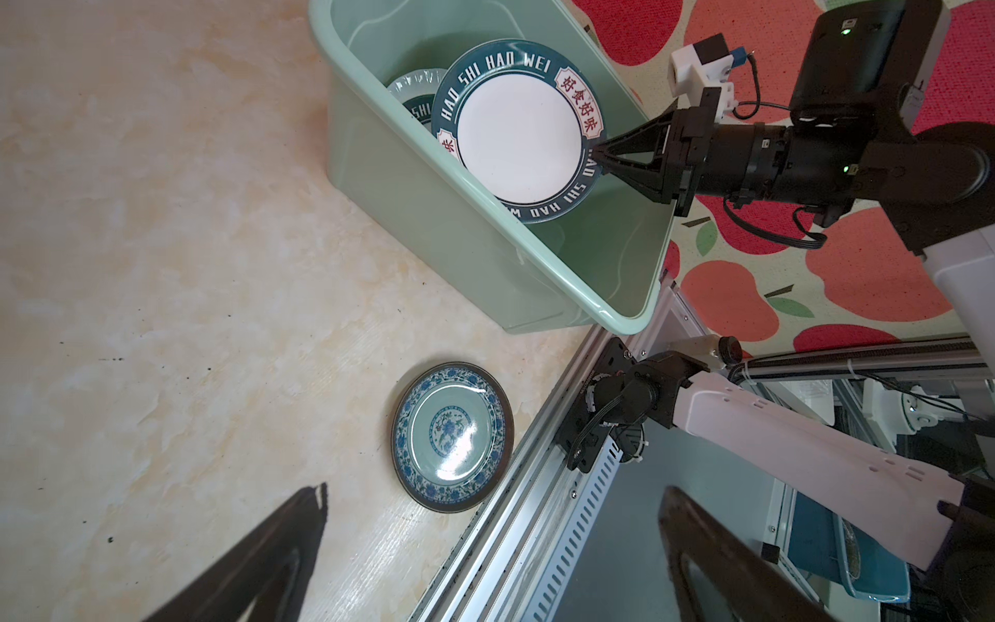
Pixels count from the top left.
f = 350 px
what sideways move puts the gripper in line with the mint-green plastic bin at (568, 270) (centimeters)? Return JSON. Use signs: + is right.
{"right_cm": 6.5}

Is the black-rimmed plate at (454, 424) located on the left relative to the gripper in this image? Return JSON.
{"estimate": true}

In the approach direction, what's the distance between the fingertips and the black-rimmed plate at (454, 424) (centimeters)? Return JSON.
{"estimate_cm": 24.4}

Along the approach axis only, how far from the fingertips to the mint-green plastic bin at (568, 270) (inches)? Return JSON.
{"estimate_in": 8.2}

